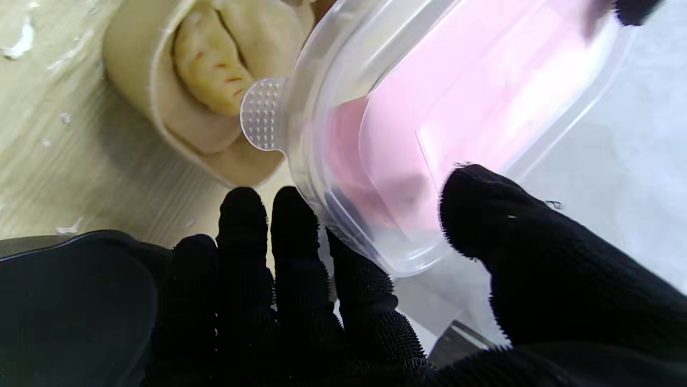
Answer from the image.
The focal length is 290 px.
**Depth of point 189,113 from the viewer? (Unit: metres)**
0.171 metres

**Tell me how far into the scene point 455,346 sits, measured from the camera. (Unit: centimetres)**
34.4 centimetres

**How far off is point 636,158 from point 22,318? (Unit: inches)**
21.5 inches

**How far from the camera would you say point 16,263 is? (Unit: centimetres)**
12.3 centimetres

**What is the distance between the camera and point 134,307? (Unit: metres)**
0.203 metres

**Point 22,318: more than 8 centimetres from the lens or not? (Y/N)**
Y

